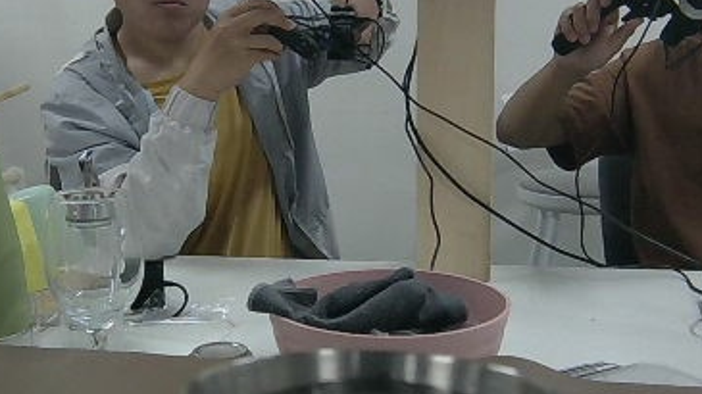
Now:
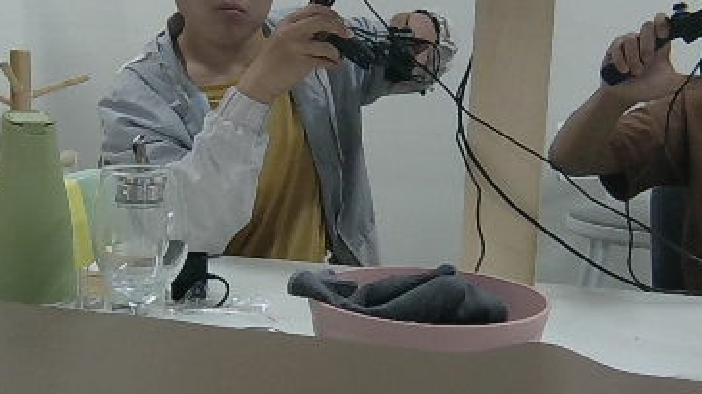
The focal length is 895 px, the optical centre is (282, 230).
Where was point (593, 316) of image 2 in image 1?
[550, 298]
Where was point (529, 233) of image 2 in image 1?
[482, 218]
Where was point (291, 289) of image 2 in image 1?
[251, 304]
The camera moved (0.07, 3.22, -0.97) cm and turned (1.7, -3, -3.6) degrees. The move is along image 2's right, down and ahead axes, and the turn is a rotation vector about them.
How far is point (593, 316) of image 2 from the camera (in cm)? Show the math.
Match in image 1: (550, 298)
Lens distortion: small
Corrected for the turn = (550, 298) rotated by (-1.7, 3, 3.6) degrees = (597, 345)
Shift in y = 345 - 316 = 29 px
Pixels from centre = 345 - 230 = 115 px
Depth = (focal length * move down - pixels from centre * move ahead) / shift = (895 * 3.22 - 115 * (-0.97)) / 29 = (2881.9 - (-111.55)) / 29 = 2993.45 / 29 = 103.2 cm
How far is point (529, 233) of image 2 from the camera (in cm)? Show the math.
Match in image 1: (482, 218)
Lens distortion: small
Corrected for the turn = (482, 218) rotated by (-1.7, 3, 3.6) degrees = (531, 259)
Shift in y = 259 - 233 = 26 px
Pixels from centre = 259 - 230 = 29 px
Depth = (focal length * move down - pixels from centre * move ahead) / shift = (895 * 3.22 - 29 * (-0.97)) / 26 = (2881.9 - (-28.13)) / 26 = 2910.03 / 26 = 111.9 cm
